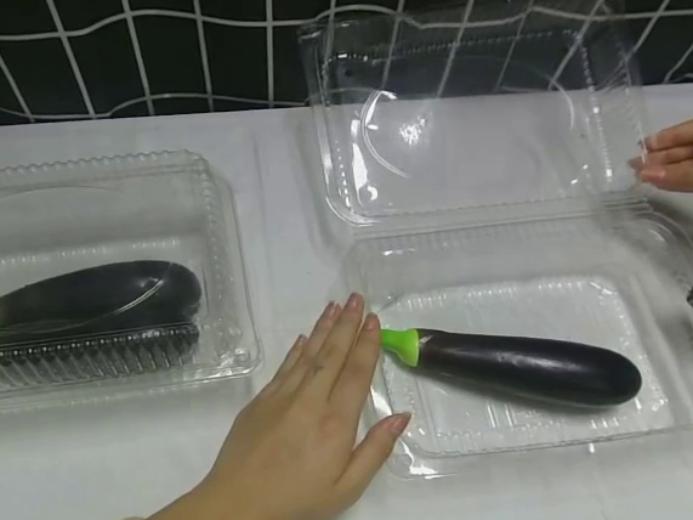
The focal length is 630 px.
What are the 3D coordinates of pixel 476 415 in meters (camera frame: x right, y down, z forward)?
(0.084, 0.113, 0.414)

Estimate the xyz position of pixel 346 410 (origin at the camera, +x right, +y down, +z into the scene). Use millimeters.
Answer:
(0, 88, 327)

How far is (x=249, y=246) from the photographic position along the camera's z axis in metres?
0.480

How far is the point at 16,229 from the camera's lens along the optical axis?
0.446m

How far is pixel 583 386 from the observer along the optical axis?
0.410 m

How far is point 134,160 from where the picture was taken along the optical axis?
0.394 m

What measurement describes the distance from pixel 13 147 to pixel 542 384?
45.5 centimetres

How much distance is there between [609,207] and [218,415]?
34.6cm

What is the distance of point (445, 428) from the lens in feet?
1.337

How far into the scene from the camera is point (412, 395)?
1.363 feet

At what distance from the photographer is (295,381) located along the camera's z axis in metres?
0.341

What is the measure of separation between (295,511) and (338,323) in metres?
0.123

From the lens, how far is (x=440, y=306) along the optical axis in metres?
0.458

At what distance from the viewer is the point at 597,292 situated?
476 mm

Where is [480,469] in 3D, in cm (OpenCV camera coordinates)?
(8.4, 14.5, 39.2)
